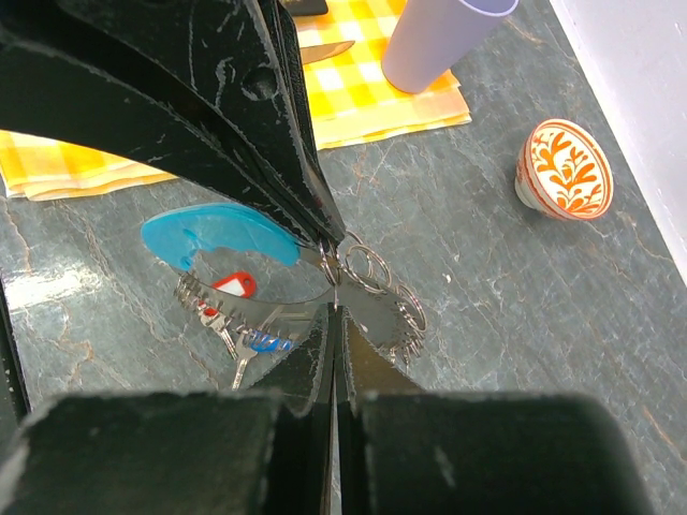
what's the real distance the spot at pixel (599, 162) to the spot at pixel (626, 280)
Estimated: 15.2 cm.
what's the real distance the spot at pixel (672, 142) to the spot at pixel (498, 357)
Estimated: 39.1 cm.
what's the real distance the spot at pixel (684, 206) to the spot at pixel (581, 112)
Estimated: 18.1 cm.
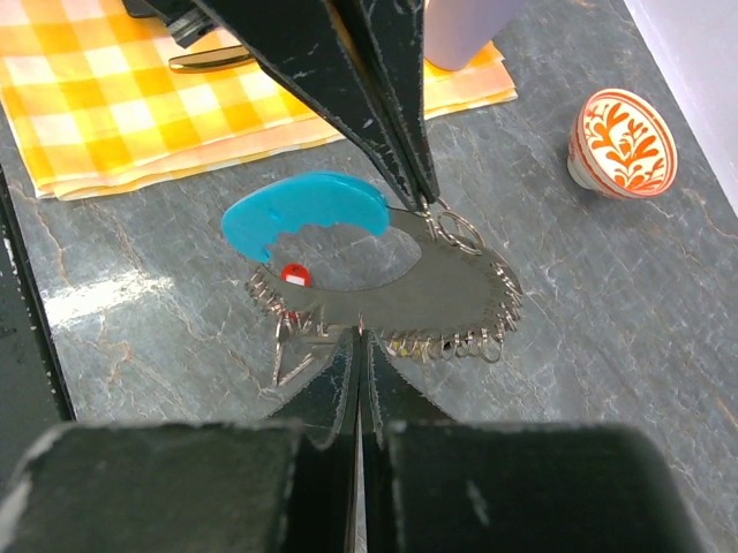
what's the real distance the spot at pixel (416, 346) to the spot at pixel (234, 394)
Estimated: 15.6 cm.
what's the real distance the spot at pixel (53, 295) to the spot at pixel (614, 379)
Estimated: 47.0 cm.
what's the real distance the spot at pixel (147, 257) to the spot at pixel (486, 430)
Estimated: 33.9 cm.
